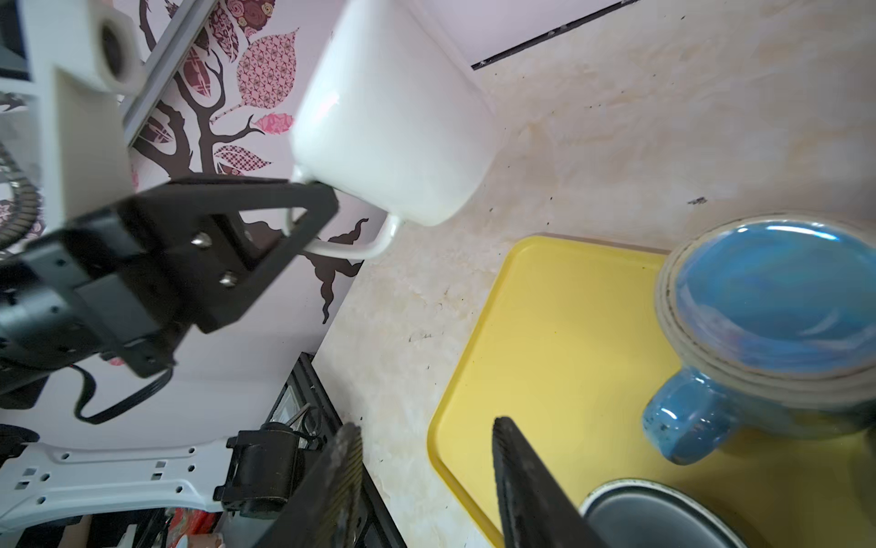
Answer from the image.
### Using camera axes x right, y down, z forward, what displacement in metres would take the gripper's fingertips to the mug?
[-0.013, -0.109, 0.041]

